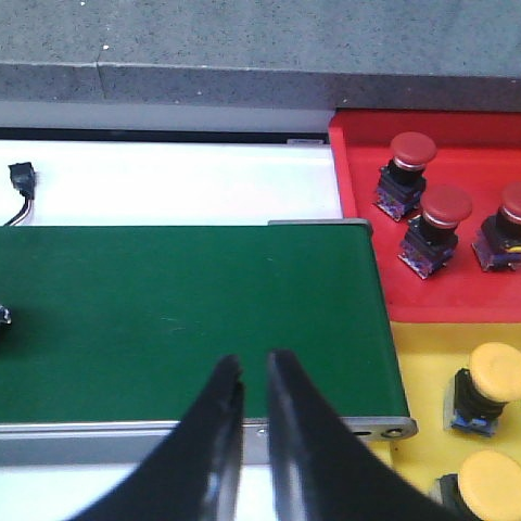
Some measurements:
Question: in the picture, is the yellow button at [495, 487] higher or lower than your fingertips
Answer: lower

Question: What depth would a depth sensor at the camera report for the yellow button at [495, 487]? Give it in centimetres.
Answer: 27.7cm

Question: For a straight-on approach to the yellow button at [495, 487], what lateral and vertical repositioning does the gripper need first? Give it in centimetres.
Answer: right by 12.1cm; down by 14.2cm

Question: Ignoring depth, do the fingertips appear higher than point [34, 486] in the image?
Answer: yes

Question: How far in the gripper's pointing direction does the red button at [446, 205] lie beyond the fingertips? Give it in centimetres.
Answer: 29.0cm

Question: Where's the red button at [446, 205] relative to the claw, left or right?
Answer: right

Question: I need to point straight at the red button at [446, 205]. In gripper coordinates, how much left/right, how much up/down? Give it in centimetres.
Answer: right by 14.1cm; down by 4.0cm

